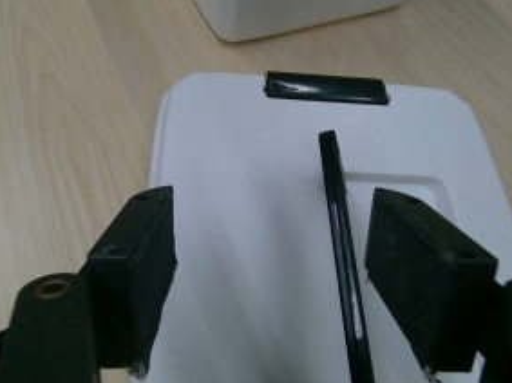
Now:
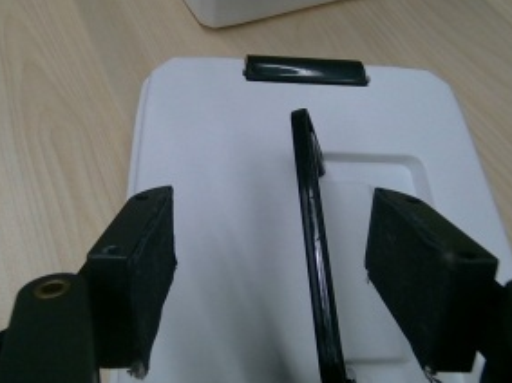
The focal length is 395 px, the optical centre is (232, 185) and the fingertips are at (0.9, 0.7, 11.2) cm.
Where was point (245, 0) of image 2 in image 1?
[264, 15]
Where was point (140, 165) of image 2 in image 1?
[160, 180]
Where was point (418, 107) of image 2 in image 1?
[440, 127]
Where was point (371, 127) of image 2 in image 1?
[393, 147]
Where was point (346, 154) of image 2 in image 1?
[368, 174]
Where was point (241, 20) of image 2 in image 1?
[259, 35]
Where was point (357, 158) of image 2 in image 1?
[379, 178]
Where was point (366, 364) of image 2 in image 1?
out of view
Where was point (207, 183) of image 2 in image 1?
[225, 198]
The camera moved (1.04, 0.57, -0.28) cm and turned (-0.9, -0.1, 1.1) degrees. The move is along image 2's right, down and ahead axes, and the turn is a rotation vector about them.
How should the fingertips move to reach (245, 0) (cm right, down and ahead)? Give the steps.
In image 1: (264, 15)
Lens distortion: small
With the camera's turn undone = (264, 15) rotated by (0.9, 0.1, -1.1) degrees = (262, 7)
Disparity in x = 262 - 245 = 17 px
Pixels from centre = 262 - 232 = 30 px
Depth = (focal length × move right - pixels from centre × move ahead) / disparity = (395 × 1.04 - 30 × (-0.28)) / 17 = (410.8 - (-8.4)) / 17 = 419.2 / 17 = 24.7 cm
Right of the camera = (x - centre x) × depth / focal length = (245 - 232) × 24.7 / 395 = 0.8 cm
Down from the camera = (y - centre y) × depth / focal length = (0 - 185) × 24.7 / 395 = -11.6 cm
From the fingertips = (right, down, depth) - fingertips = (0.8, -11.6, 24.7) - (0.9, 0.7, 11.2) = (-0.1, -12.3, 13.5) cm
Between the fingers? no
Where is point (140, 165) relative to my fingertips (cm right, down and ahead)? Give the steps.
In image 1: (160, 180)
Lens distortion: small
With the camera's turn undone = (160, 180) rotated by (0.9, 0.1, -1.1) degrees = (161, 175)
Disparity in x = 161 - 140 = 21 px
Pixels from centre = 161 - 232 = -71 px
Depth = (focal length × move right - pixels from centre × move ahead) / disparity = (395 × 1.04 - (-71) × (-0.28)) / 21 = (410.8 - 19.88) / 21 = 390.92 / 21 = 18.6 cm
Right of the camera = (x - centre x) × depth / focal length = (140 - 232) × 18.6 / 395 = -4.3 cm
Down from the camera = (y - centre y) × depth / focal length = (165 - 185) × 18.6 / 395 = -0.9 cm
From the fingertips = (right, down, depth) - fingertips = (-4.3, -0.9, 18.6) - (0.9, 0.7, 11.2) = (-5.2, -1.6, 7.4) cm
Between the fingers? no
